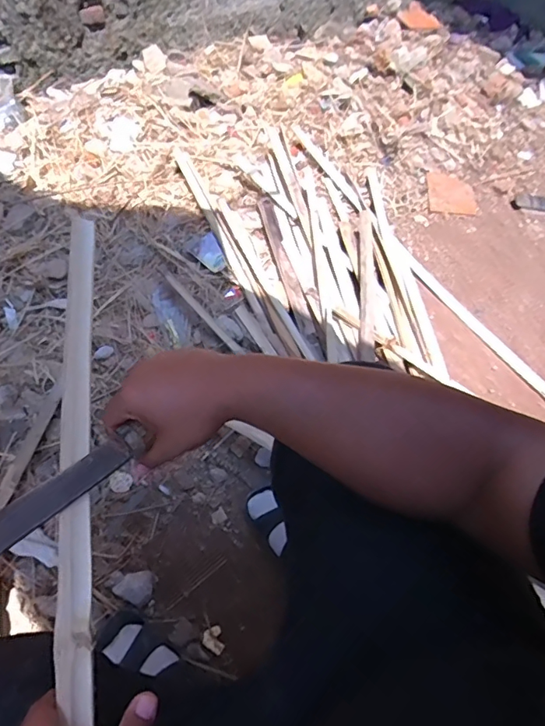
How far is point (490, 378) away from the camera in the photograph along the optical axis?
3.218 feet

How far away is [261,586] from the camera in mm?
793

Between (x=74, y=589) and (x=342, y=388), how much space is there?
0.834 feet

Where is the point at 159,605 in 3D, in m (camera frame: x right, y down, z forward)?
(-0.170, 0.364, 0.751)

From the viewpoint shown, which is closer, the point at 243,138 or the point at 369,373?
the point at 369,373

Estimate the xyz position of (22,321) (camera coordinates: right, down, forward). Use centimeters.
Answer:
(-49.8, -8.2, 98.7)

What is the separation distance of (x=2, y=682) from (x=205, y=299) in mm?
758

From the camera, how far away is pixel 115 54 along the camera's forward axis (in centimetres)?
147.0

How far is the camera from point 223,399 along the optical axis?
0.398 metres

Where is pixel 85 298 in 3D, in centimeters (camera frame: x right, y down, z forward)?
(-18.9, -6.6, 50.1)

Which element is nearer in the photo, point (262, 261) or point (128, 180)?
point (262, 261)

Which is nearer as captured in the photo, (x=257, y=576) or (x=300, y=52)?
(x=257, y=576)

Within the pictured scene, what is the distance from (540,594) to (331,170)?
1121mm

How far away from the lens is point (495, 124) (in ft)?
4.878

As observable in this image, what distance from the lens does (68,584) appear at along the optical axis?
1.244 feet

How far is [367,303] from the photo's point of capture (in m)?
0.990

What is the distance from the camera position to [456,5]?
1972mm

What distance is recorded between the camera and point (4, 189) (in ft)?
3.884

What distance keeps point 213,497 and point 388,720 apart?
0.528m

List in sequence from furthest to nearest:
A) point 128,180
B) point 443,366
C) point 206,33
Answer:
point 206,33 > point 128,180 > point 443,366

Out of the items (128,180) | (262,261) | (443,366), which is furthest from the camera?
(128,180)

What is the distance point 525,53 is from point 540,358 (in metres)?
1.345
